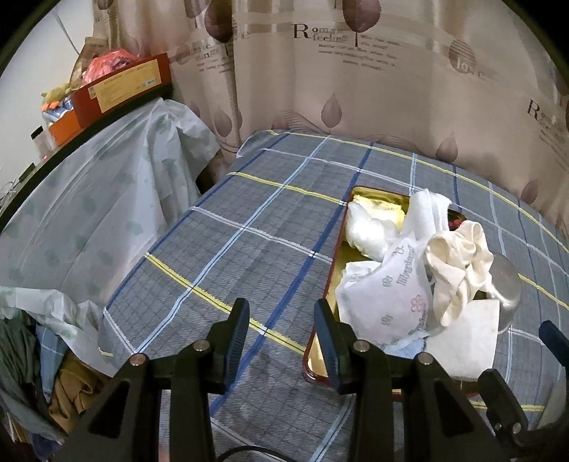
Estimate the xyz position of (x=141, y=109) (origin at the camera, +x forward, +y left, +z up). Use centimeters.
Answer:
(48.4, 43.9, 42.5)

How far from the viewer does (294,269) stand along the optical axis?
0.250 metres

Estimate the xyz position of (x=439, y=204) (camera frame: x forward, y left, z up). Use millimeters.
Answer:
(159, -146, 37)

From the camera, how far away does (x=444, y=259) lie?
129 mm

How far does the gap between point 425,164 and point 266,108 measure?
0.402m

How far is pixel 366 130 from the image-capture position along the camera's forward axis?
0.431m

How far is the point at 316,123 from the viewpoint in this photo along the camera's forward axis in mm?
489

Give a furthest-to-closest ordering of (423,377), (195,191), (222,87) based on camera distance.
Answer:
1. (195,191)
2. (222,87)
3. (423,377)

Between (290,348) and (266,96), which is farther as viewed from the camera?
(266,96)

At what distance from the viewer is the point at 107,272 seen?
544 millimetres

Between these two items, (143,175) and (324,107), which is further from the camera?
(143,175)

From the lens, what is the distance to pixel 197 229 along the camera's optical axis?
30.5 cm

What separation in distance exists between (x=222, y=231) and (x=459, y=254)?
280 mm

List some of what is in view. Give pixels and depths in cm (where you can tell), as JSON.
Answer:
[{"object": "printed white wrapper", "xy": [384, 295], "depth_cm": 14.5}, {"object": "crumpled white bag", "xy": [366, 231], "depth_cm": 20.9}, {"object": "white cloth", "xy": [427, 206], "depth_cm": 16.2}, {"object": "upturned steel bowl", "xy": [505, 284]}, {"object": "gold-lined red tin tray", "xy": [317, 359]}, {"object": "cream cloth", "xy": [459, 263], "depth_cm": 12.3}]

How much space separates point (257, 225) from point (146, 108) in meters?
0.603

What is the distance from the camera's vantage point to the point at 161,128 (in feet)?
1.863

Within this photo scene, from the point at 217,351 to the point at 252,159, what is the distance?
415 millimetres

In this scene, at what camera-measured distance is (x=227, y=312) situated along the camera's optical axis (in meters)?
0.219
